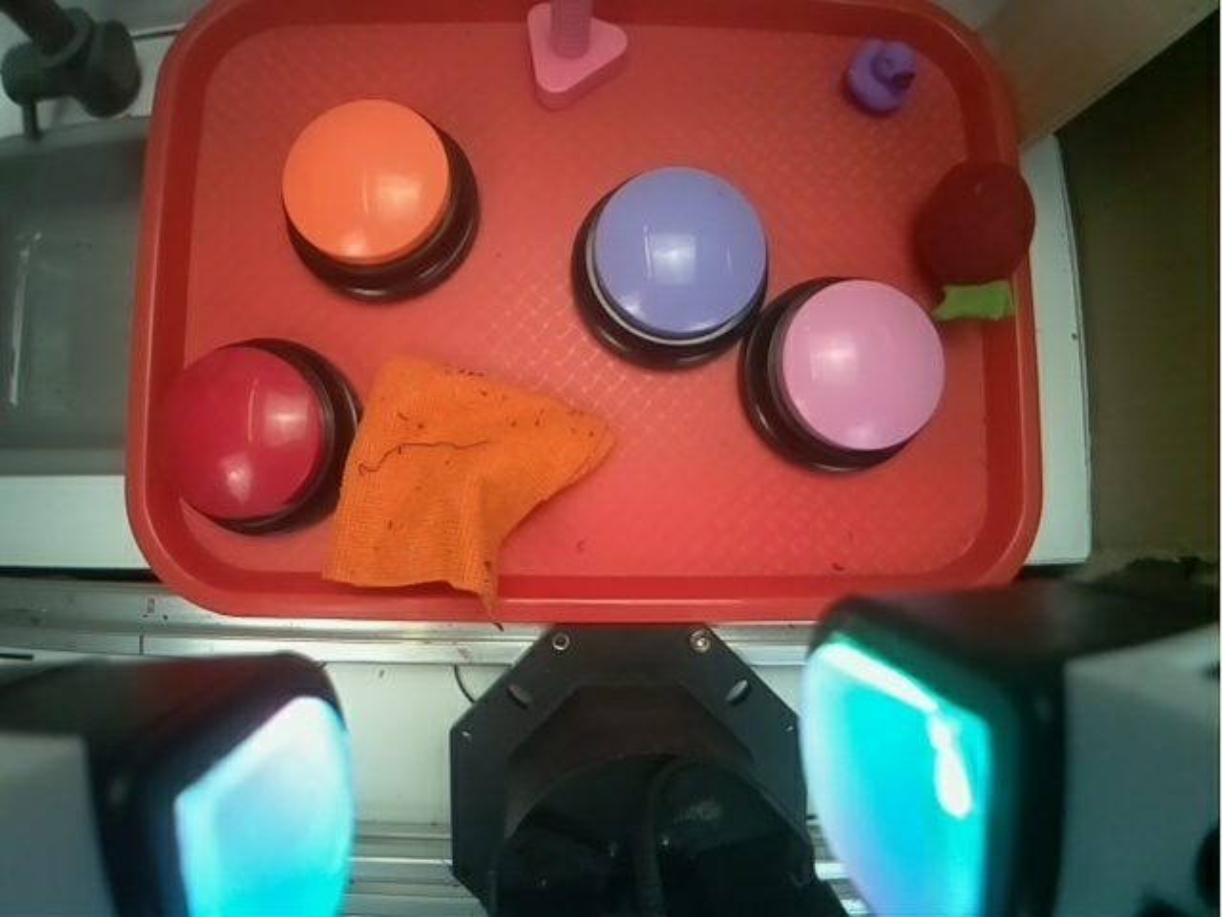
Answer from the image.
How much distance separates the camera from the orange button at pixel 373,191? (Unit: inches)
The distance from the camera to the orange button at pixel 373,191 is 10.2 inches.
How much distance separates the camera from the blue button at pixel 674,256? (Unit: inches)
The distance from the camera to the blue button at pixel 674,256 is 10.2 inches.
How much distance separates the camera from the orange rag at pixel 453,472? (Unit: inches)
The distance from the camera to the orange rag at pixel 453,472 is 10.3 inches.
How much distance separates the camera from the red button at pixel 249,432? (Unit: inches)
The distance from the camera to the red button at pixel 249,432 is 9.7 inches.
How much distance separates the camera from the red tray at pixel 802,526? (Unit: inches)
The distance from the camera to the red tray at pixel 802,526 is 11.4 inches.
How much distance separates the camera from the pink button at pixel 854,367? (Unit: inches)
The distance from the camera to the pink button at pixel 854,367 is 10.2 inches.
